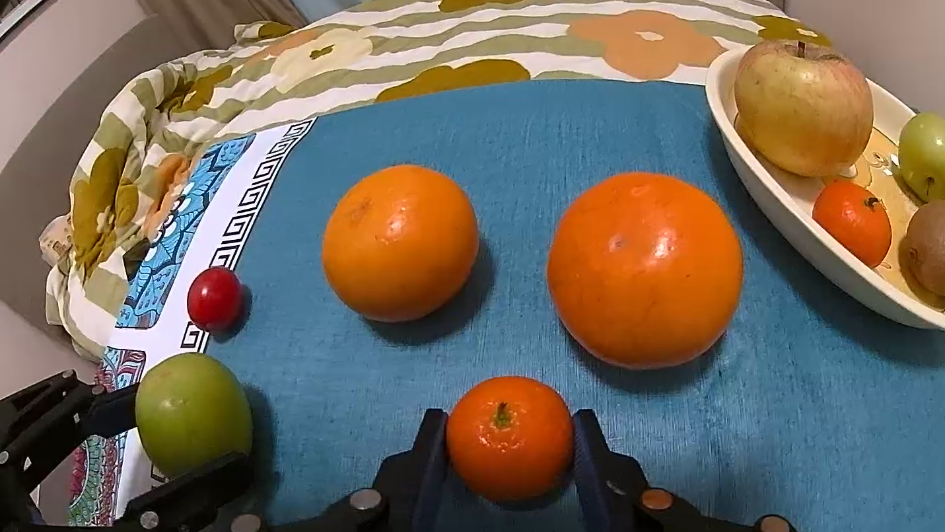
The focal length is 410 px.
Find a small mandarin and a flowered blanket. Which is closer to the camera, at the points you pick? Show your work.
Small mandarin: pixel (510, 438), depth ~ 10.0 cm
Flowered blanket: pixel (506, 22), depth ~ 64.7 cm
Depths: 10.0 < 64.7
Answer: small mandarin
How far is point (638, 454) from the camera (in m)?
0.120
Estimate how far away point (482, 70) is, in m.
0.555
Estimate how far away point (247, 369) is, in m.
0.158
